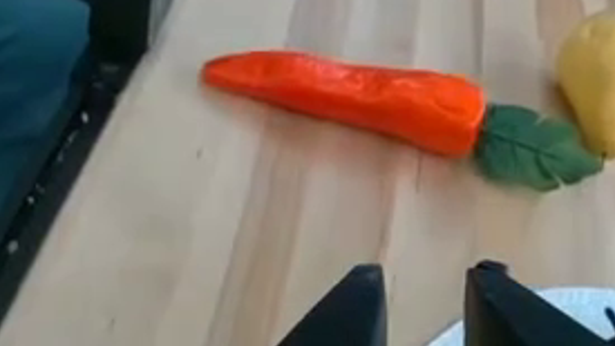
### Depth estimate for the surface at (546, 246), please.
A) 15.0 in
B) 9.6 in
A)

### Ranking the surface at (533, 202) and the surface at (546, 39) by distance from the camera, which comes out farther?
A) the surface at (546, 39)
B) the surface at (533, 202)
A)

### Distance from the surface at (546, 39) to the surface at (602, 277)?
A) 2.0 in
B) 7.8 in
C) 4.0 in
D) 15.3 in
B)

